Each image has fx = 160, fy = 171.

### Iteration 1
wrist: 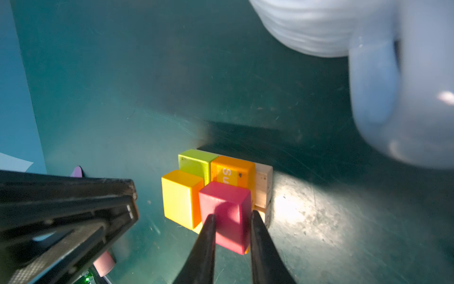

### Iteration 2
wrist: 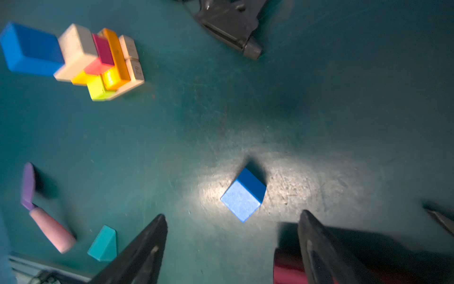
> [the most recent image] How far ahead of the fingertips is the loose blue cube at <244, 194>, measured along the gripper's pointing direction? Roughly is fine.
It's 4 centimetres.
